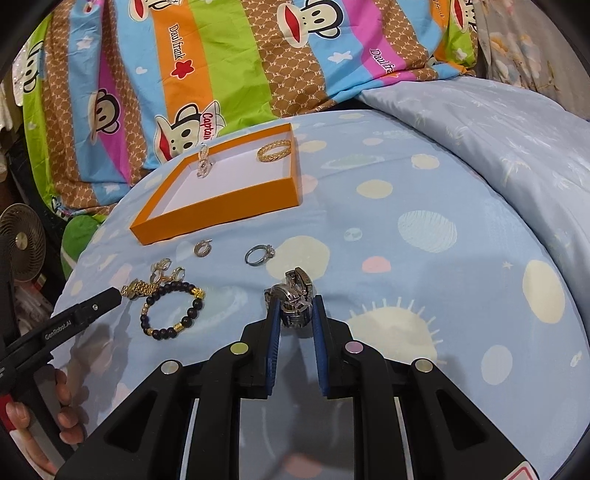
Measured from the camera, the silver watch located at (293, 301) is 12 cm away.
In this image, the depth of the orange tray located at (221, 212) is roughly 21 cm.
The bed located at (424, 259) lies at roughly 14 cm from the camera.
